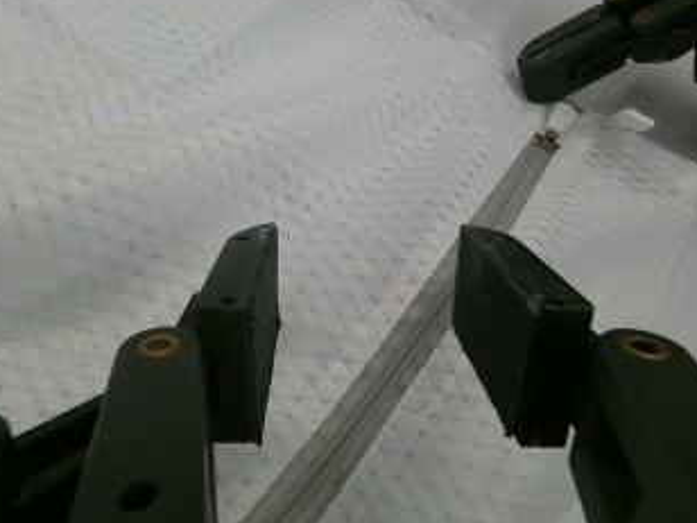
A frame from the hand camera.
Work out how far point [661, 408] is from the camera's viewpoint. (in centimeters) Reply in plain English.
Close to 6.2 centimeters.
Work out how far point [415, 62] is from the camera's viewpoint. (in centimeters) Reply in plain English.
Close to 21.7 centimeters.
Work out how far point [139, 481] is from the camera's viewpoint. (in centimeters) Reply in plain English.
Close to 4.9 centimeters.
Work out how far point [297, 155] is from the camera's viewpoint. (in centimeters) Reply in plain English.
Close to 17.2 centimeters.
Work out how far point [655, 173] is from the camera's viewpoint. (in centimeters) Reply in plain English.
Close to 24.0 centimeters.
